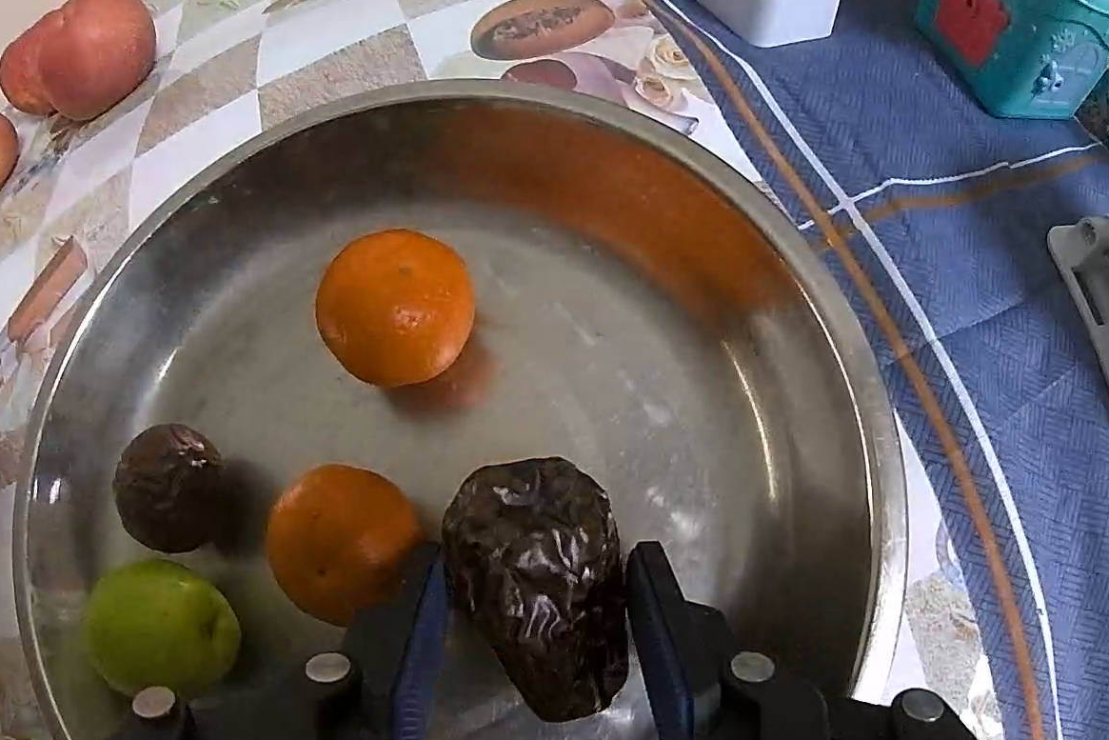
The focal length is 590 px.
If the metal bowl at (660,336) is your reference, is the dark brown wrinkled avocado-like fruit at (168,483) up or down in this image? Down.
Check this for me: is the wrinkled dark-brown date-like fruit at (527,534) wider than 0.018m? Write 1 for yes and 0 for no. 1
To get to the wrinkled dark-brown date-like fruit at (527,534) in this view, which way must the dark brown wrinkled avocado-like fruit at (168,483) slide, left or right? Right.
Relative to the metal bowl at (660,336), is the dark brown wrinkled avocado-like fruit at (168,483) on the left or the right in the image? Left.
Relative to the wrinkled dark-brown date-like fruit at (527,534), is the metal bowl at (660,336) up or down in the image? Up.
